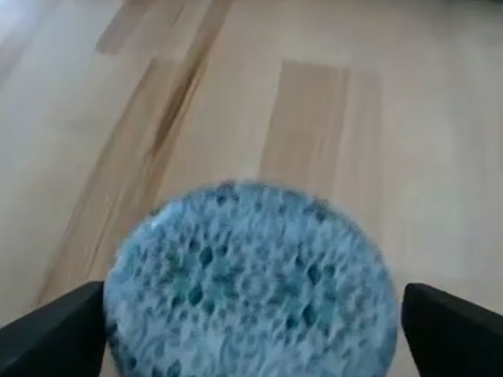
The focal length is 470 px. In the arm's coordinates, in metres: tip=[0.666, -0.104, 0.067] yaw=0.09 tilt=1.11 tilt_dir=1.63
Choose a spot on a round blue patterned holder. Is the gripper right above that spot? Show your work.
Round blue patterned holder: at (247, 324)
Where the gripper would land: (259, 301)
Offset right in the image ≈ -0.005 m
Offset up in the image ≈ -0.015 m
Image right, in the arm's axes = (cos(yaw), sin(yaw)) = (cos(0.09), sin(0.09)) = (0.996, 0.090)
Image up, in the arm's axes = (-sin(yaw), cos(yaw)) = (-0.090, 0.996)
Move = offset right × image right + offset up × image up = -0.005 × (0.996, 0.090) + (-0.015) × (-0.090, 0.996) = (-0.004, -0.015) m
Target = tip + move = (0.666, -0.104) + (-0.004, -0.015) = (0.662, -0.119) m
Distance to move = √((-0.004)² + (-0.015)²) = 0.016 m
Lined up (within 0.02 m)? 0.016 < 0.02, so yes
